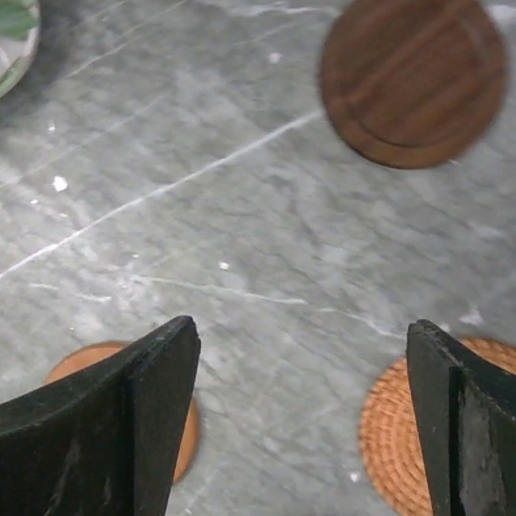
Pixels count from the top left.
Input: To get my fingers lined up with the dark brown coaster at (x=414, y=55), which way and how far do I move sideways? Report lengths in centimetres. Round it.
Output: right: 5 cm
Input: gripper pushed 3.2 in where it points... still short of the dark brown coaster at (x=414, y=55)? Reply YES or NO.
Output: YES
